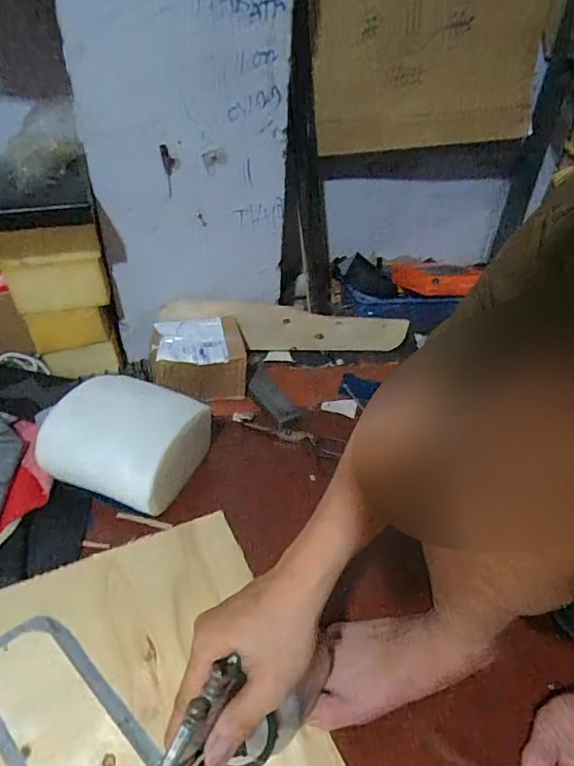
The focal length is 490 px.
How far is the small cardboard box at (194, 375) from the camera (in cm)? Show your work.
Opposite edges: (150, 360), (247, 360)
Actual size ≈ 18.4 cm
Size in the image = 247 - 150 = 97 px
Depth = focal length · actual size / size in the image = 490 · 18.4 / 97 = 92.9 cm
